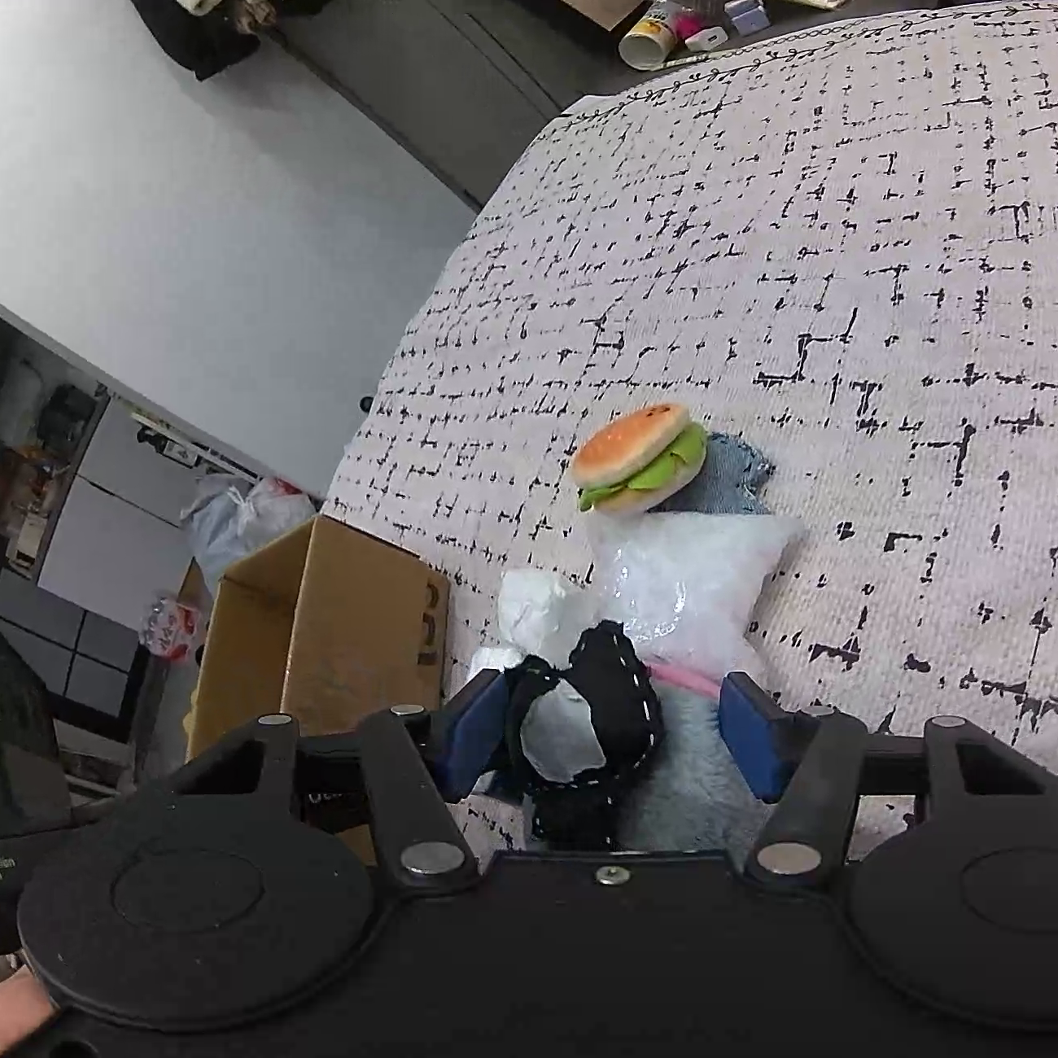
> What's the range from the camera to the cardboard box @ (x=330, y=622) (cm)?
27.5
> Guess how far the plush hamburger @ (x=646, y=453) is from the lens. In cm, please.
21.5
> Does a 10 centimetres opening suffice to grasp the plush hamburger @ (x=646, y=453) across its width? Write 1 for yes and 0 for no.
1
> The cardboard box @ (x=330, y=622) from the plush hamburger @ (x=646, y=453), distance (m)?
0.177
